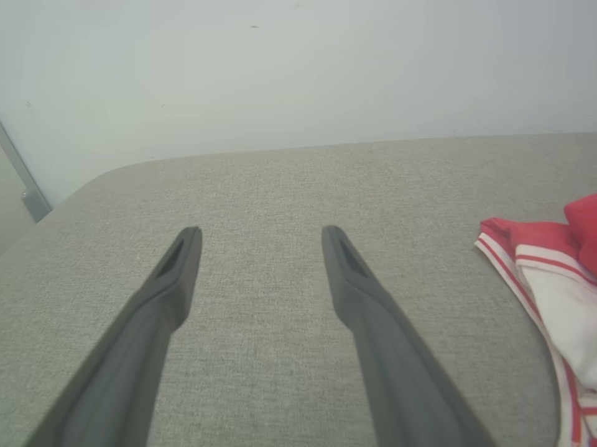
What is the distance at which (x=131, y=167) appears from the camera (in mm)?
477

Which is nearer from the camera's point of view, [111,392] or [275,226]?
[111,392]

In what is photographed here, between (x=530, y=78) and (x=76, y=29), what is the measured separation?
33.60 inches

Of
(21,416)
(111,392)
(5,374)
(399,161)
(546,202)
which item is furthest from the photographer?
(399,161)

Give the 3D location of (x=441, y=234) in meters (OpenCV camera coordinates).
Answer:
(0.123, 0.010, 0.270)

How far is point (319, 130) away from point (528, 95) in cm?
39.3

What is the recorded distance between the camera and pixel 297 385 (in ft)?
0.599

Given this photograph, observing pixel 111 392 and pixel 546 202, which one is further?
pixel 546 202

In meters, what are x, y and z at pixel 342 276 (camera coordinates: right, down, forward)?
(0.012, 0.014, 0.084)

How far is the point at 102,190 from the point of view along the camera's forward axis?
1.355 ft

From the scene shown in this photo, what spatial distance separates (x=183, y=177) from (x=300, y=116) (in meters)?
0.297

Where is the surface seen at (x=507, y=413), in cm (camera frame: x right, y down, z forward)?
(11.3, 10.3, 16.9)

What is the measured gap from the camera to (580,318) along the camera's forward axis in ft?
0.616

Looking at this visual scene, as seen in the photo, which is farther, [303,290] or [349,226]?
[349,226]

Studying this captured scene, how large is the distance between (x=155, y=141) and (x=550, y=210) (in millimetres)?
685

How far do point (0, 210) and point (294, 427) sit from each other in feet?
2.839

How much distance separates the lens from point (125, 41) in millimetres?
533

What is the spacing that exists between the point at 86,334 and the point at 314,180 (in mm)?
270

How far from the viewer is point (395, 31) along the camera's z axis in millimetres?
521

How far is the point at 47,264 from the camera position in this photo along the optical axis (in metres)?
0.287

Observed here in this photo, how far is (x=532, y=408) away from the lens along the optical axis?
170 mm

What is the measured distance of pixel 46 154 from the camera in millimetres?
686

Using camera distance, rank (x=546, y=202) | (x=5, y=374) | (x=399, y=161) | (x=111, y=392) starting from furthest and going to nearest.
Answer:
(x=399, y=161)
(x=546, y=202)
(x=5, y=374)
(x=111, y=392)
